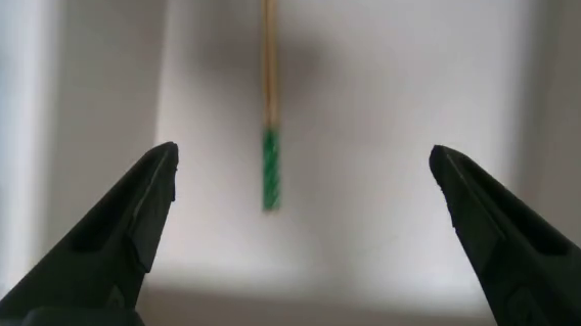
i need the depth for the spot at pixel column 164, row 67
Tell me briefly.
Somewhere near 27.6 cm.
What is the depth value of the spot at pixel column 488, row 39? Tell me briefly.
It's roughly 29.6 cm from the lens.
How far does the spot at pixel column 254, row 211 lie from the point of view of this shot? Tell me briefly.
Depth: 29.8 cm.
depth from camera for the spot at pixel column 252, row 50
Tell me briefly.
Roughly 29.1 cm.
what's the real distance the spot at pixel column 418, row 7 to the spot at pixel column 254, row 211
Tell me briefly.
Somewhere around 23.1 cm.
